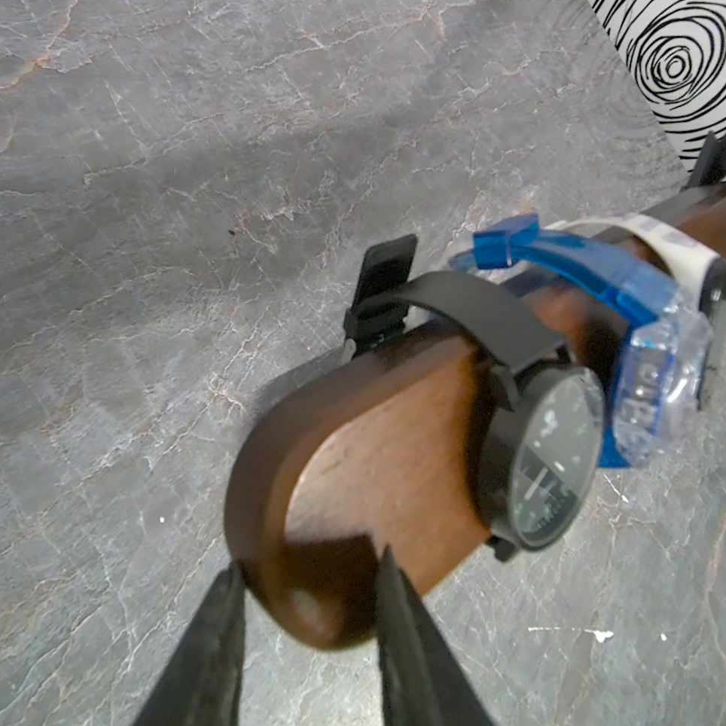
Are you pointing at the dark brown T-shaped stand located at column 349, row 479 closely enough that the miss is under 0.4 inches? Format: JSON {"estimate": false}
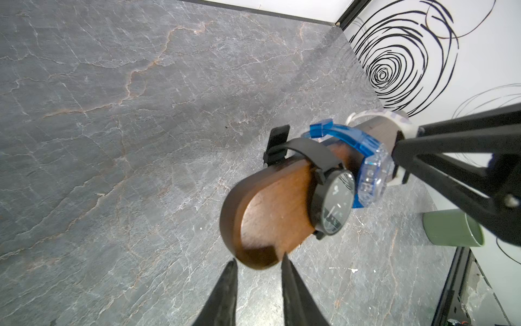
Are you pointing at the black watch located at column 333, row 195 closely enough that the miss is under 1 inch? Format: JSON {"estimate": false}
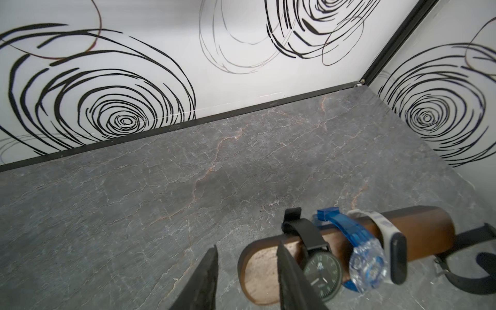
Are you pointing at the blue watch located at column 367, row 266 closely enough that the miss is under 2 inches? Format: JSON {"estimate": false}
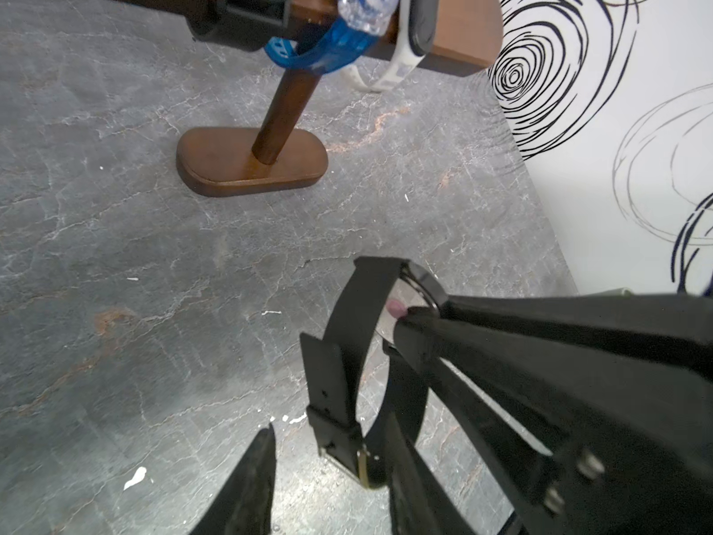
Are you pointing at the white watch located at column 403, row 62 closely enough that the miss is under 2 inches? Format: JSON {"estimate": false}
